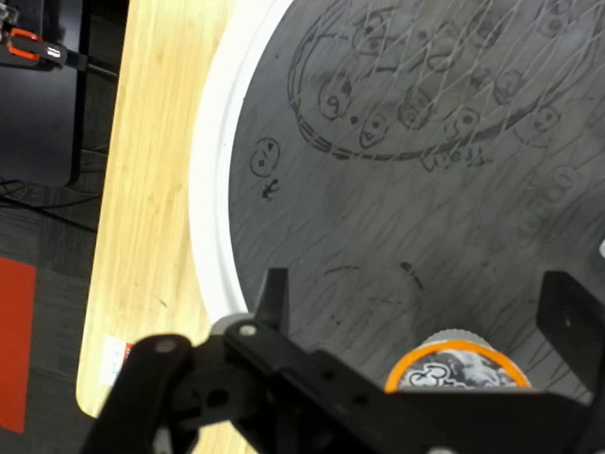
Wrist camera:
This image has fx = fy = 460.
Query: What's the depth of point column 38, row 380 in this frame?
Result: 65.3 inches
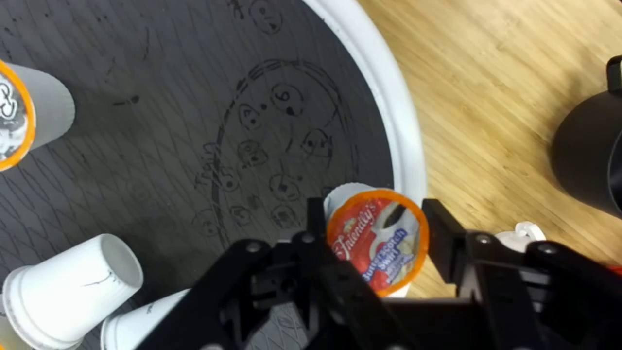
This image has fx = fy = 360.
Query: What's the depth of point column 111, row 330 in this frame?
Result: 7.1 inches
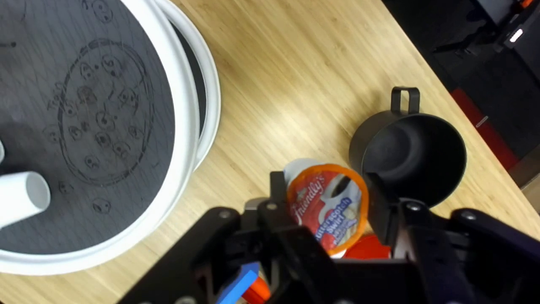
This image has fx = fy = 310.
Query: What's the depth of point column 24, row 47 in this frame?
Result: 9.8 inches
